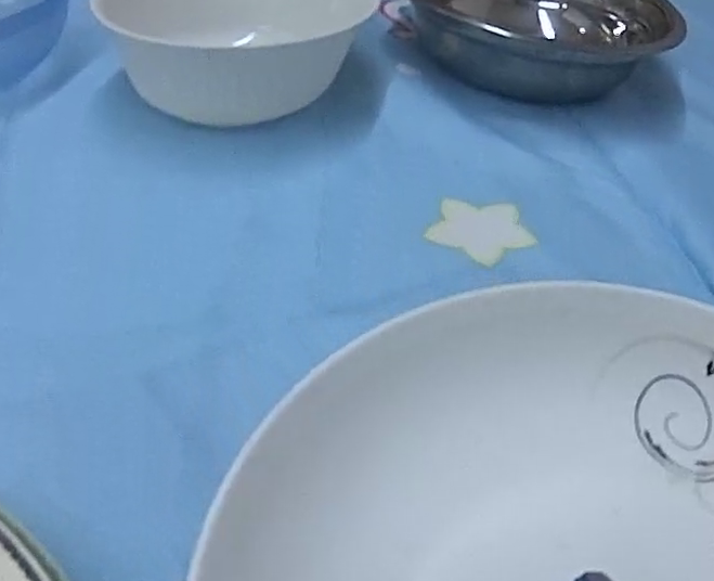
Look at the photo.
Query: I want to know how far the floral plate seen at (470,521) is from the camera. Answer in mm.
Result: 158 mm from the camera.
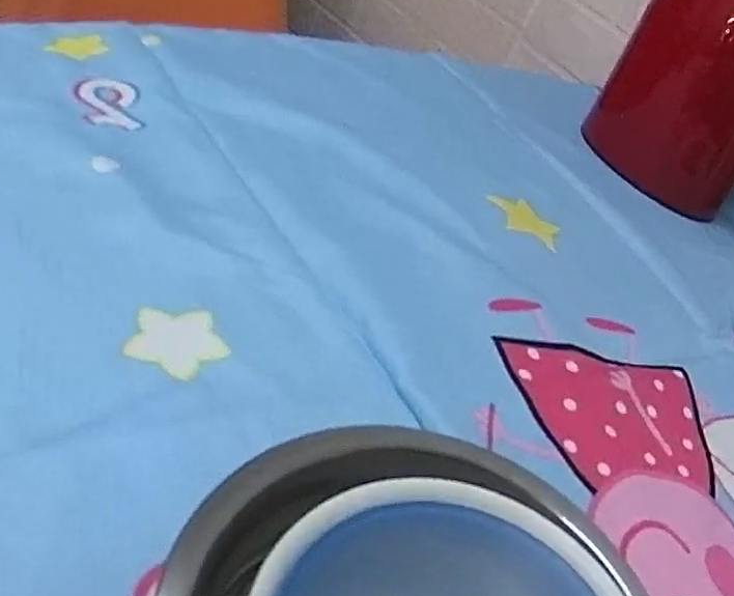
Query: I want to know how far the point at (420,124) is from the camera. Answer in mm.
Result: 487 mm from the camera.
